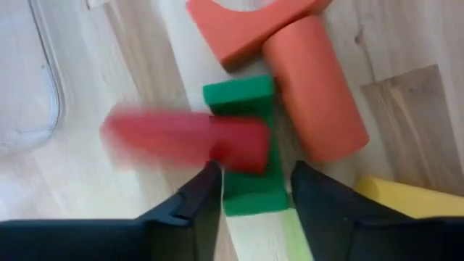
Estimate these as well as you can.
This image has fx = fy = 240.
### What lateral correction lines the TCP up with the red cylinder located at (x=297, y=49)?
16 mm to the right

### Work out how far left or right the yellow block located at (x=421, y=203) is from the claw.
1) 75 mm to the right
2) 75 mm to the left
1) 75 mm to the right

